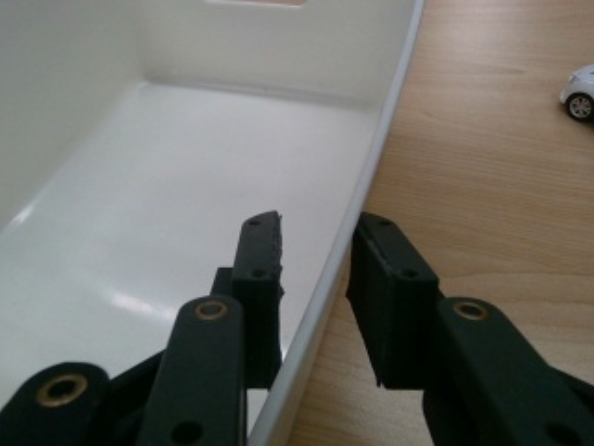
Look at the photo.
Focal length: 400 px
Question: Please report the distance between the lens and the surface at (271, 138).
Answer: Roughly 24.6 cm.

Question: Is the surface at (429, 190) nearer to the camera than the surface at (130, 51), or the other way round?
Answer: The surface at (429, 190).

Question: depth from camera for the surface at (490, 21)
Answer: Roughly 29.8 cm.

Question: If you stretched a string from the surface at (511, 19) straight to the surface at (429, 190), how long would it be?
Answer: Roughly 18.0 cm.

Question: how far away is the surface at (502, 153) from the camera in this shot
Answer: Roughly 22.0 cm.

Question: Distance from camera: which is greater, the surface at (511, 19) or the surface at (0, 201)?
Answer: The surface at (511, 19).

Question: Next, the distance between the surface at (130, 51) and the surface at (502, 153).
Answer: Roughly 24.0 cm.

